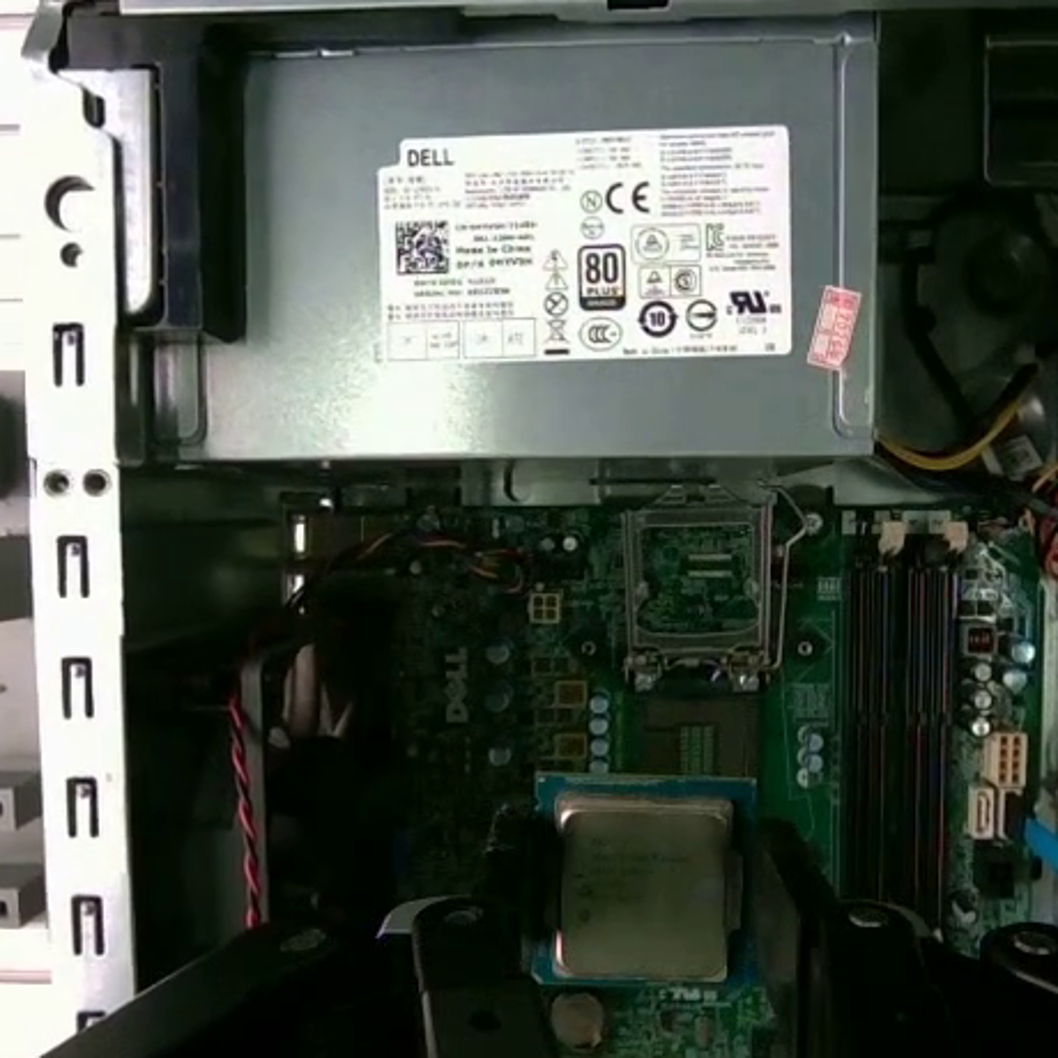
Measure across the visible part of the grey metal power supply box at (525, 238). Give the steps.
True size ≈ 11.9 cm
Edges: (248, 240), (874, 237)
Size in pixels = √((874 − 248)² + (240 − 237)²) = 626 px
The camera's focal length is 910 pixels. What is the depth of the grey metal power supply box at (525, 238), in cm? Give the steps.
Depth = focal length × true size / size in pixels = 910 × 11.9 / 626 = 17.3 cm
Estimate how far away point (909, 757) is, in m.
0.31
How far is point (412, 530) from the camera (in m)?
0.32
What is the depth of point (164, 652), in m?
0.18
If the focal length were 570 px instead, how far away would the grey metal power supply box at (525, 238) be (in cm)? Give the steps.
Depth = focal length × true size / size in pixels = 570 × 11.9 / 626 = 10.8 cm
